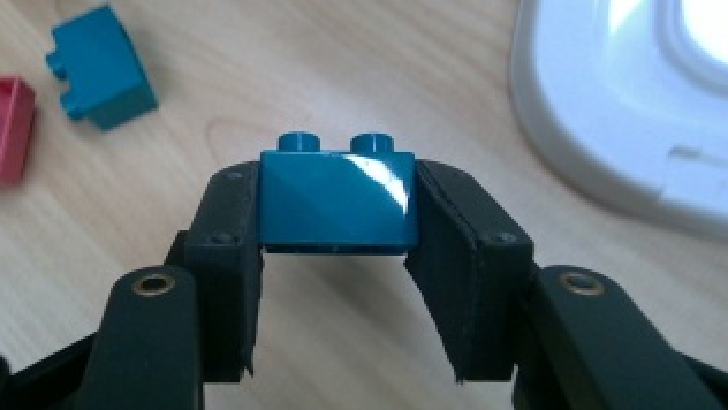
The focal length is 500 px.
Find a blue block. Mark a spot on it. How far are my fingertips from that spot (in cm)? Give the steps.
Where the fingertips would meet: at (335, 201), depth ~ 11.2 cm
Blue block: at (109, 97), depth ~ 14.0 cm
Ahead = object depth - fingertip depth = 14.0 - 11.2 = 2.8 cm
Right of the fingertips ~ -6.1 cm
Down from the fingertips ~ -2.7 cm
Distance = sqrt(ahead**2 + right**2 + down**2) = sqrt(2.8**2 + (-6.1)**2 + (-2.7)**2) = 7.2 cm
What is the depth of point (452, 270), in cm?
7.9
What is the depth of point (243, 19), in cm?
16.2
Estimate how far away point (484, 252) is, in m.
0.071
